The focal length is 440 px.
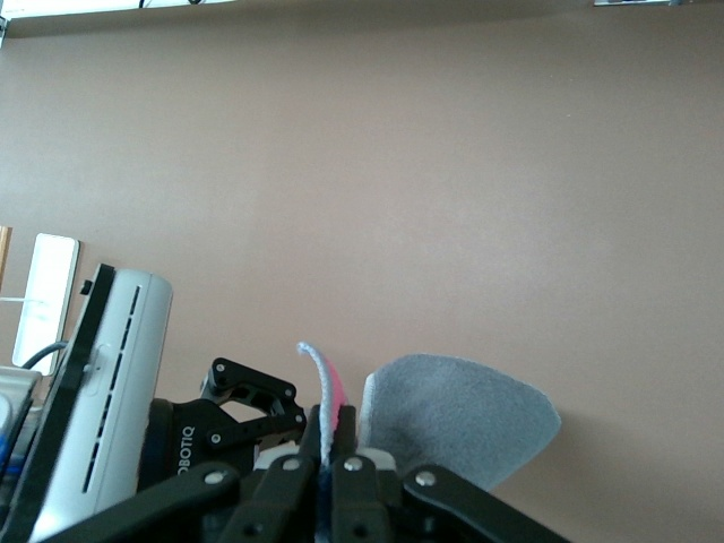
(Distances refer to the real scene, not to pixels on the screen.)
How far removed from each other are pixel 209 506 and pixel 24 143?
1.042 m

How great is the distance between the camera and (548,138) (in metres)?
0.481

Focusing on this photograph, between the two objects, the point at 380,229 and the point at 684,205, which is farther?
the point at 380,229

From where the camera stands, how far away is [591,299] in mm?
448

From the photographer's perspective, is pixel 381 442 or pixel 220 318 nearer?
pixel 381 442

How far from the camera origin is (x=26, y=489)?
6.16 inches

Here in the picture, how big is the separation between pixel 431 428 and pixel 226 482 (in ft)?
0.457

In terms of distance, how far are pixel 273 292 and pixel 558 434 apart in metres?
0.384

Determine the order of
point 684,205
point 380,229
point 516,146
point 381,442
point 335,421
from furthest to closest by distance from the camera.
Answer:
point 380,229 > point 516,146 > point 684,205 > point 381,442 > point 335,421

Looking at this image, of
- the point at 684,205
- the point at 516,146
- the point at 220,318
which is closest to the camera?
the point at 684,205

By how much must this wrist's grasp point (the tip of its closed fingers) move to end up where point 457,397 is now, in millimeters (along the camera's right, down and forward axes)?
(63, 10, 81)

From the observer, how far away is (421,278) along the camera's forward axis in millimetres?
520

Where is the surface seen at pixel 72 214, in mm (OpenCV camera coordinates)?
(-526, -106, 781)

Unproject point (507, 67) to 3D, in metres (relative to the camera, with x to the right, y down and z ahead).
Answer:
(0.166, -0.240, 0.507)

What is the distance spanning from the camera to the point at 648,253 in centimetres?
43.2

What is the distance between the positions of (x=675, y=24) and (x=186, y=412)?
22.50 inches

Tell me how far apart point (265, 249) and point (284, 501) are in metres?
0.535

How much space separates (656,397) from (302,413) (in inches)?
13.82

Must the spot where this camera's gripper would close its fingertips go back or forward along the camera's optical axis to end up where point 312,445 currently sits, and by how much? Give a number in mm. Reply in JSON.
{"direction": "back", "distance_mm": 33}

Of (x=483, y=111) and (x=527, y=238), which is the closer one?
(x=527, y=238)

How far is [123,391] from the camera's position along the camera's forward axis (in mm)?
188

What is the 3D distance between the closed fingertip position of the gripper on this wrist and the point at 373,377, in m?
0.088

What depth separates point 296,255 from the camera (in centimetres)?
59.0

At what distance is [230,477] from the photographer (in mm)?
111

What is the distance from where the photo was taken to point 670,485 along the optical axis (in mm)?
405

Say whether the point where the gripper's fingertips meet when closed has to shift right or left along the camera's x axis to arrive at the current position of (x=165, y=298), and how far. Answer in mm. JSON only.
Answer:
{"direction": "left", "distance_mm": 92}

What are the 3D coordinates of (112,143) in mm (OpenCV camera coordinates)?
(-442, -228, 760)
